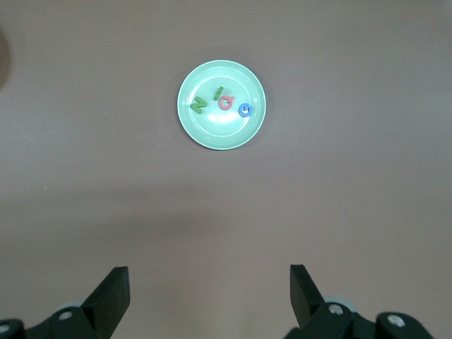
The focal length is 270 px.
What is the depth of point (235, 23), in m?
0.618
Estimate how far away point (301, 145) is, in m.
0.649
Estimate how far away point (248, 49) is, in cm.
62.5
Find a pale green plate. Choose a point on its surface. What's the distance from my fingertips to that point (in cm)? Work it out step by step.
Where the fingertips would meet: at (209, 270), depth ≈ 16.4 cm
Pale green plate: at (219, 128), depth ≈ 63.2 cm
Forward = object depth − fingertip depth = 63.2 − 16.4 = 46.8 cm
Right of the fingertips ≈ -0.9 cm
Down from the fingertips ≈ -15.6 cm
Distance = √(forward² + right² + down²) = √(46.8² + (-0.9)² + (-15.6)²) = 49.3 cm
